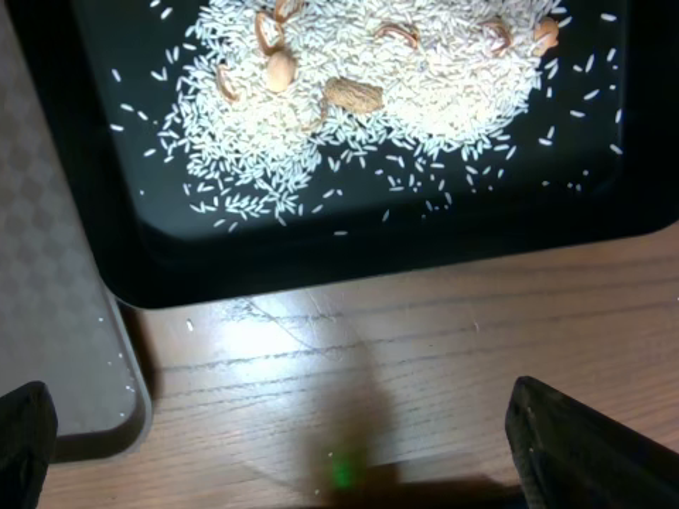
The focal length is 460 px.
- How far ahead, along the approach direction, is the black tray @ <173, 262> from the gripper fingers? No need to be exact.
- 6 inches.
- If you want to line up with the black tray @ <173, 262>, is it a left or a right move?
- I'm going with left.
